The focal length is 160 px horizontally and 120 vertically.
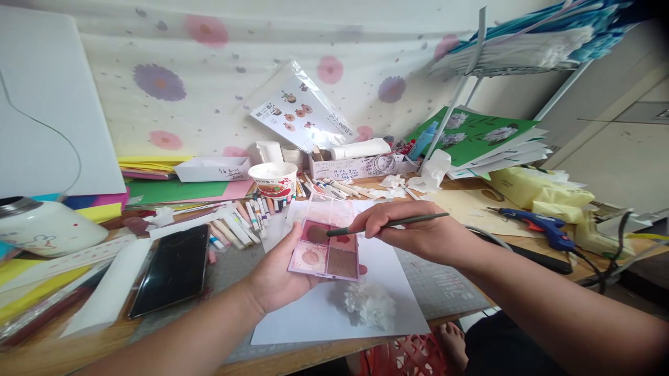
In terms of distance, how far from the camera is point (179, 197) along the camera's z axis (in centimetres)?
42.3

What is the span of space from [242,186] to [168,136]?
29.0 centimetres

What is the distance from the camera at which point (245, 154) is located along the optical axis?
556 mm

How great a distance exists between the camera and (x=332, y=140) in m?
0.585

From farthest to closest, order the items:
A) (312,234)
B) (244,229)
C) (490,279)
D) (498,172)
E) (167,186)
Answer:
1. (498,172)
2. (167,186)
3. (244,229)
4. (312,234)
5. (490,279)

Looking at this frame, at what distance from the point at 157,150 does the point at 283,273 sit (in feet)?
2.093

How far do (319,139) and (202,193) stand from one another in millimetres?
408

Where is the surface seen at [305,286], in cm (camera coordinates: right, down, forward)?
(-3.6, 16.7, 20.5)

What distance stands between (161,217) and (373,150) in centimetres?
57.2

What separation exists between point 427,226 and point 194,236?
38.8 centimetres

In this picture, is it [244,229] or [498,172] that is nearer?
[244,229]

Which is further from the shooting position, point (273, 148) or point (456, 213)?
point (273, 148)

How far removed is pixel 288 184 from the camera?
0.413 m

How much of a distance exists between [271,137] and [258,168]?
0.175 meters

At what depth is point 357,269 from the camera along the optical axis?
21.4 centimetres

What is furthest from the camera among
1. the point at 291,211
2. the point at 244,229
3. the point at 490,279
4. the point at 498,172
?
the point at 498,172

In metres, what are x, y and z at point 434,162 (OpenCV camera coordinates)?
(0.294, -0.093, 0.481)

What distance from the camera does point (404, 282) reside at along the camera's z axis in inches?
9.80

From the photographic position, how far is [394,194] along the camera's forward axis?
0.479 m

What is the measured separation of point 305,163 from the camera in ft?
1.991

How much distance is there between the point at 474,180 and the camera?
58.0 cm

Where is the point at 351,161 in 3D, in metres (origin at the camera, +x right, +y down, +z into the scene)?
(0.056, -0.105, 0.520)

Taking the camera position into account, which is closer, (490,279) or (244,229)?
(490,279)
